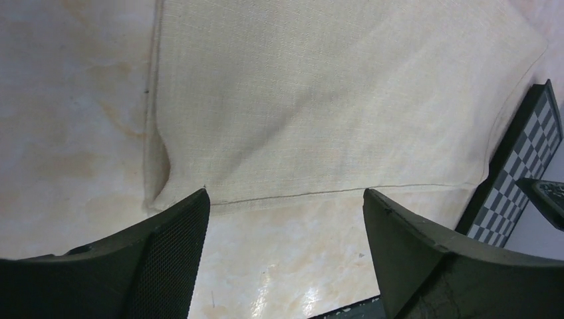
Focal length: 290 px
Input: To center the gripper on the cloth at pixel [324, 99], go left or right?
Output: right
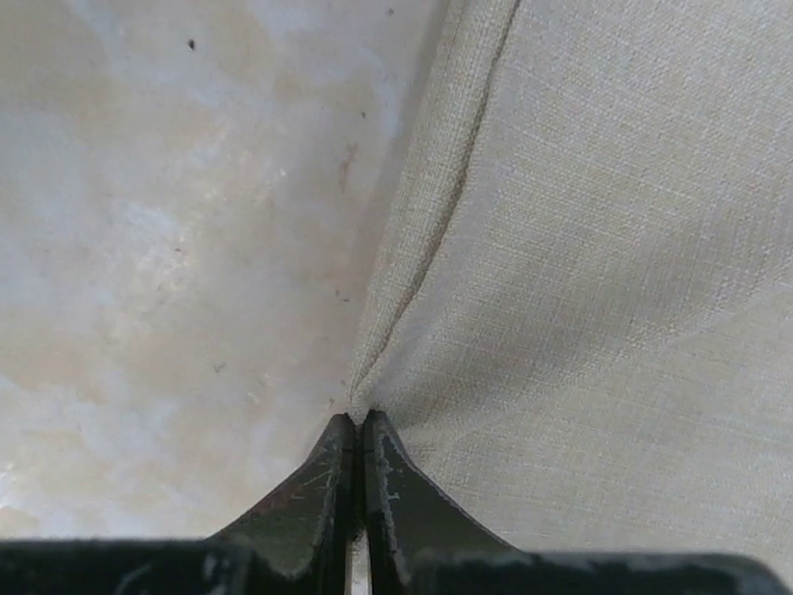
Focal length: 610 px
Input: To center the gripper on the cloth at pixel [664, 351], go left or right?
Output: right
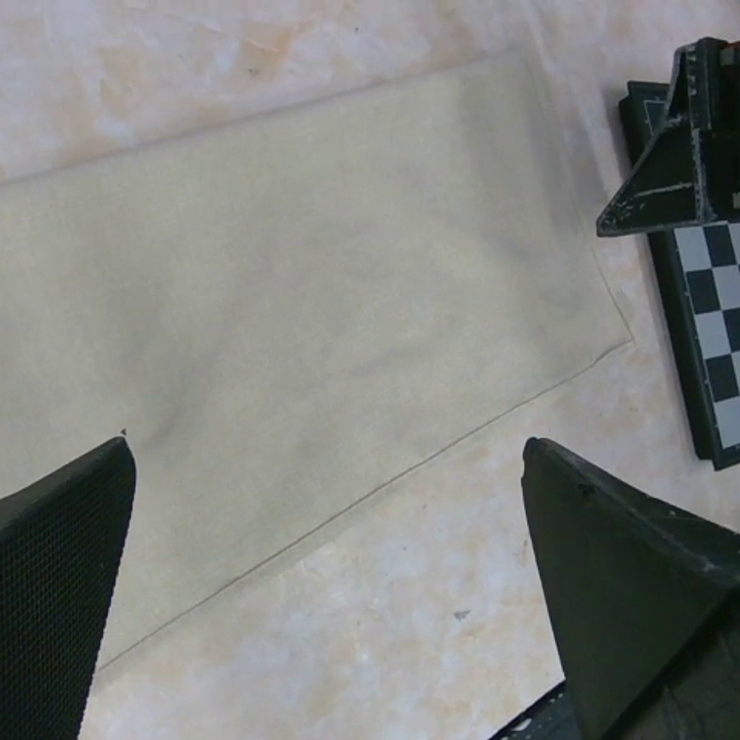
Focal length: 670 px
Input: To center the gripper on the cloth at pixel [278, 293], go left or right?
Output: left
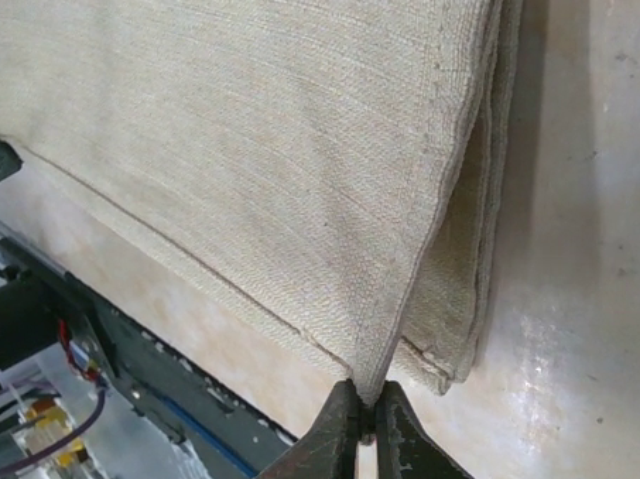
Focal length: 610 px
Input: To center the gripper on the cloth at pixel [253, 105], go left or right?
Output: left
